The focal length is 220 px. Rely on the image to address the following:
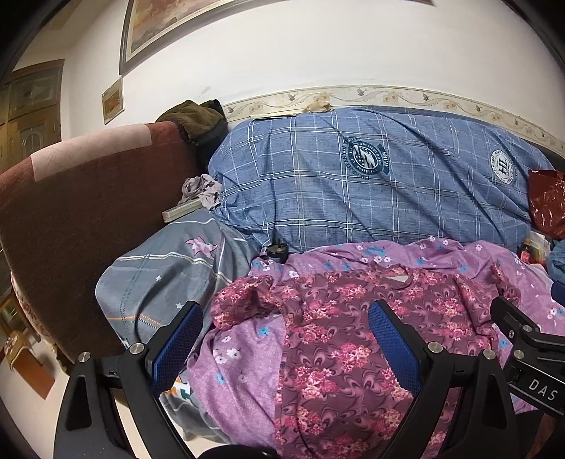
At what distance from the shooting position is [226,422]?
0.269m

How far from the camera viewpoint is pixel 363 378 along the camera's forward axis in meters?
0.306

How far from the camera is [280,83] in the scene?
709 mm

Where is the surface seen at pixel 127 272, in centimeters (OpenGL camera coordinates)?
(-44.3, -9.1, -49.2)

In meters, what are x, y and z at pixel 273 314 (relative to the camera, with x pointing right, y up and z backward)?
(-0.027, -0.173, -0.492)

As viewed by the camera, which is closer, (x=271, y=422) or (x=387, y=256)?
(x=271, y=422)

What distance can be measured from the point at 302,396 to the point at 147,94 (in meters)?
1.547

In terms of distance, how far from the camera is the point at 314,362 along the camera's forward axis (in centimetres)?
35.8

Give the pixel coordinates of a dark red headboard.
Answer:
(81, 211)

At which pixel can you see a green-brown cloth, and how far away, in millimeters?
(196, 118), 783 millimeters

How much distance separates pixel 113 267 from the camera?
498 millimetres

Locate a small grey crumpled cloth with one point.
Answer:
(201,190)

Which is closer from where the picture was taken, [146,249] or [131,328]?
[131,328]

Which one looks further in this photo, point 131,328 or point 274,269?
point 274,269

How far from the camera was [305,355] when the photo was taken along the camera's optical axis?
0.374 m

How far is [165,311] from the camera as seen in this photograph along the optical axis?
46.1 cm

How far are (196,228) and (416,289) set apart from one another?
69.0 cm

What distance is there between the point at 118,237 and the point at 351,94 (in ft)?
3.169

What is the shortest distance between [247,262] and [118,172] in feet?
1.791

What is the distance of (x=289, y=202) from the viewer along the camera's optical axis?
0.630 meters
